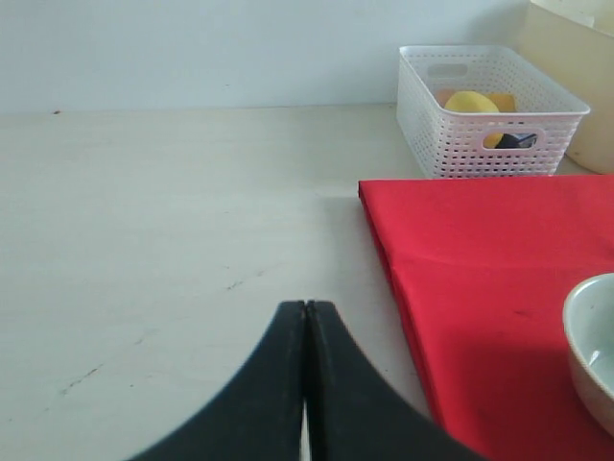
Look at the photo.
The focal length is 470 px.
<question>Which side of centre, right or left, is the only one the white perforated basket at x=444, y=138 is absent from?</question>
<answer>left</answer>
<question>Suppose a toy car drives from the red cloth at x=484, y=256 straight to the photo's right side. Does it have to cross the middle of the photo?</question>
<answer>no</answer>
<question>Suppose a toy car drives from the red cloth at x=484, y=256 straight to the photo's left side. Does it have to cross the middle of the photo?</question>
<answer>yes</answer>
